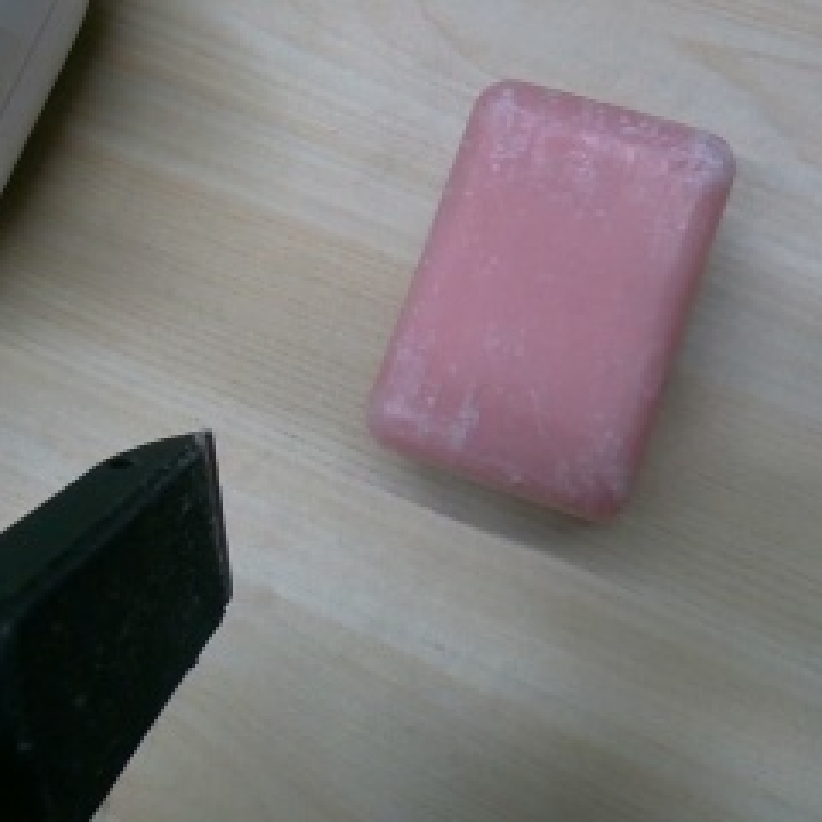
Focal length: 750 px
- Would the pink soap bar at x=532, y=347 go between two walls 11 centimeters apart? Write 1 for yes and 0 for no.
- 1
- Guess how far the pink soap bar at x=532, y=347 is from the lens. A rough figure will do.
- 14 centimeters
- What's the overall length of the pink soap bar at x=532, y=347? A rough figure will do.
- 8 centimeters
